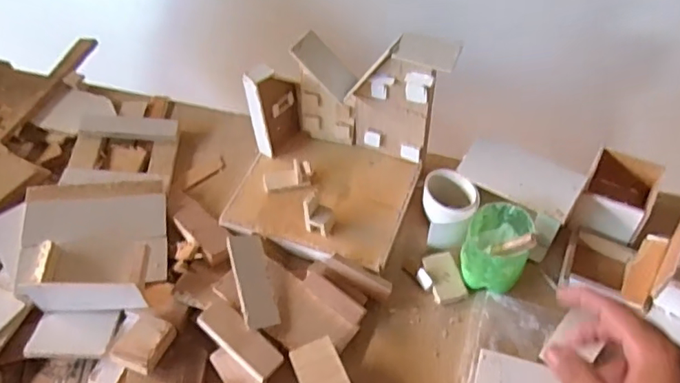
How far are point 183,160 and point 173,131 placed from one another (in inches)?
1.87

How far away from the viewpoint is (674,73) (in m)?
0.879

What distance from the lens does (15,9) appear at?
4.153 feet

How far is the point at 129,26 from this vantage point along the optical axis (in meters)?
1.384

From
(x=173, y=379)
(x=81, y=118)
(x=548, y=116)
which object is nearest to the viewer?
(x=173, y=379)

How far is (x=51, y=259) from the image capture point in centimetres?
50.1

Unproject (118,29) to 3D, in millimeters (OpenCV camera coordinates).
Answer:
(-562, -410, 1389)

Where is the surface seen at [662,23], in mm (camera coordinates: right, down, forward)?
(512, -266, 869)

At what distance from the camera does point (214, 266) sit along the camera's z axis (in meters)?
0.529

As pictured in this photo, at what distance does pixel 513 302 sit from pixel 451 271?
6.4 cm

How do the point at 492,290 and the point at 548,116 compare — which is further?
the point at 548,116

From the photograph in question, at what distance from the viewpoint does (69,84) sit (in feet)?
2.346

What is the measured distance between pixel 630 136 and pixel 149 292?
0.814m

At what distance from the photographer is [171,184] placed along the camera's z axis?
1.997 ft

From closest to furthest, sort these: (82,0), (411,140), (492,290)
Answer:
1. (492,290)
2. (411,140)
3. (82,0)

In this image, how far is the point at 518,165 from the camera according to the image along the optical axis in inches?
21.10

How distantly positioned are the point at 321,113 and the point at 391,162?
9.3 cm

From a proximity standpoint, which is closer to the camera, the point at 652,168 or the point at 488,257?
the point at 488,257

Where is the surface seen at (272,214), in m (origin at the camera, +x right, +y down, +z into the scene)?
(-0.069, 0.024, 0.563)

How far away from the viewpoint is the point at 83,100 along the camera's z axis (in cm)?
69.3

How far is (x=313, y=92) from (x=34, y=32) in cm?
104.8

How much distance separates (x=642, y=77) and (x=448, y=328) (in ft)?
2.085
